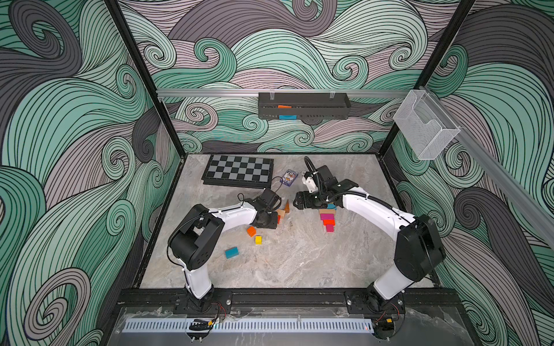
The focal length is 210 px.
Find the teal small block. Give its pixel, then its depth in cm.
(233, 252), 86.8 cm
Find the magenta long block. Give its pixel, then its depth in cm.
(323, 216), 96.3 cm
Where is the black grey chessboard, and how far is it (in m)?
(222, 170), 1.102 m
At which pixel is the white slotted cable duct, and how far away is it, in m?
(344, 325), 0.713 m
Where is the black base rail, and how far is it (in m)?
(175, 297), 0.762 m
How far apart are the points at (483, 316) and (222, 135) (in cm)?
128.8
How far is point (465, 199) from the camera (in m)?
0.74
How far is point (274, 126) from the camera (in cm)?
113.4
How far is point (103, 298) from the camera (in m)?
0.69
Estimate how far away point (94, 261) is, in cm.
65.9
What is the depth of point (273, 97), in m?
0.96
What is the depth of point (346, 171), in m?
1.15
